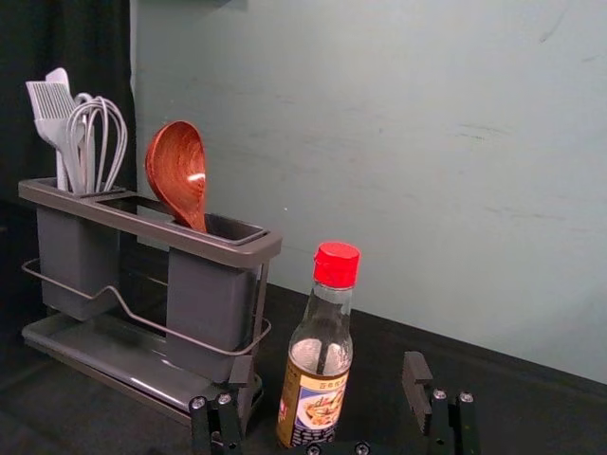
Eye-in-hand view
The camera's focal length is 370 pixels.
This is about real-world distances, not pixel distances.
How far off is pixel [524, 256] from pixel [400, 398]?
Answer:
497 millimetres
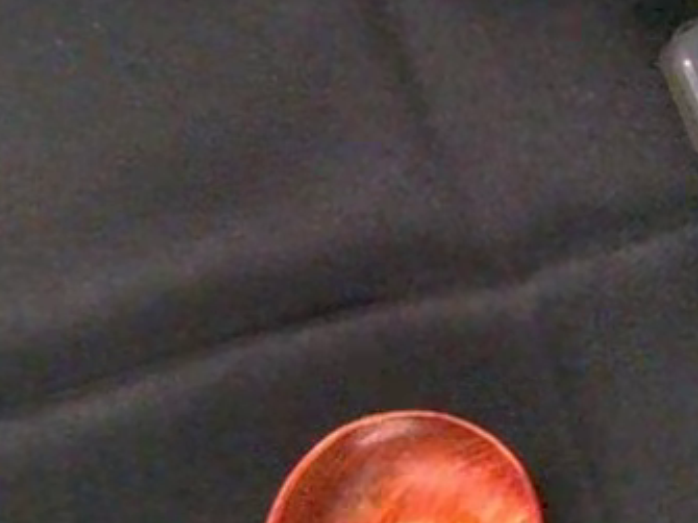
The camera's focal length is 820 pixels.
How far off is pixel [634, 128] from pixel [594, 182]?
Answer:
22 millimetres
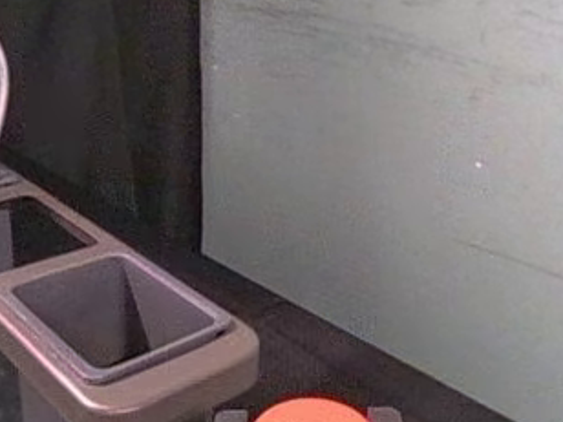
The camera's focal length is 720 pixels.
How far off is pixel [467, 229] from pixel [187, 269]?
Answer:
333 millimetres
